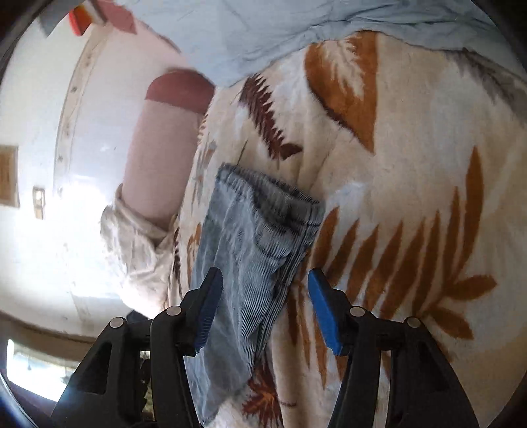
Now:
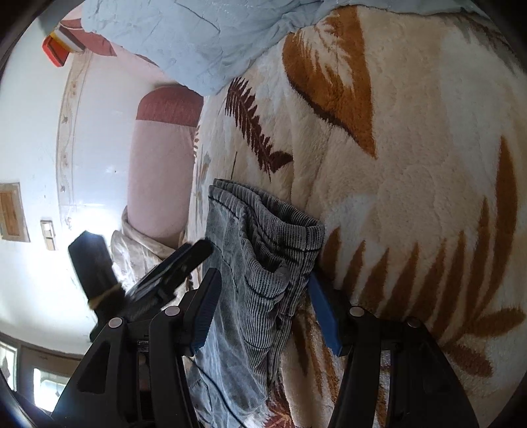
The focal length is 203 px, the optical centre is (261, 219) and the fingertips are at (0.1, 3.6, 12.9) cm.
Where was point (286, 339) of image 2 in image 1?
[280, 308]
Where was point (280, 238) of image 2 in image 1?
[287, 211]
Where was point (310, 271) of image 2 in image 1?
[310, 244]
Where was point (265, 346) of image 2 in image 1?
[261, 313]
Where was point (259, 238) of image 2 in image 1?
[266, 212]
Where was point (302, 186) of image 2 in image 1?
[309, 172]
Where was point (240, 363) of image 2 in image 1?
[226, 342]
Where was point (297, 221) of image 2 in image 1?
[302, 199]
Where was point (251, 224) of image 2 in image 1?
[258, 201]
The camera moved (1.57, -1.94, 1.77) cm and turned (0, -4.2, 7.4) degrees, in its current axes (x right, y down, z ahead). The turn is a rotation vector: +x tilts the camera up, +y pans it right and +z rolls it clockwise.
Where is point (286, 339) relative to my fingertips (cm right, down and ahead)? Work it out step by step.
Match in image 1: (280, 308)
Lens distortion: too large to triangulate
Estimated depth ≈ 12.1 cm
Right of the camera ≈ 1.7 cm
Down from the camera ≈ 8.2 cm
From the fingertips = (right, down, depth) - fingertips = (1.7, 8.2, 12.1) - (0.1, 3.6, 12.9) = (1.6, 4.6, -0.8) cm
Between the fingers? no
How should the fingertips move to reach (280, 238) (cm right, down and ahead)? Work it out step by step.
Match in image 1: (287, 211)
Lens distortion: small
Without the rotation = (287, 211) rotated by (0, 4.2, -7.4) degrees = (301, 207)
Parallax in y = 207 - 238 = -31 px
Pixels from centre = 207 - 219 = -12 px
Depth = (focal length · move down - pixels from centre · move ahead) / parallax = (203 · (-1.94) - (-12) · 1.77) / (-31) = (-393.82 - (-21.24)) / (-31) = -372.58 / (-31) = 12.0 cm
Right of the camera = (x - centre x) · depth / focal length = (280 - 261) · 12.0 / 203 = 1.1 cm
Down from the camera = (y - centre y) · depth / focal length = (238 - 219) · 12.0 / 203 = 1.1 cm
From the fingertips = (right, down, depth) - fingertips = (1.1, 1.1, 12.0) - (0.1, 3.6, 12.9) = (1.0, -2.5, -0.9) cm
Between the fingers? no
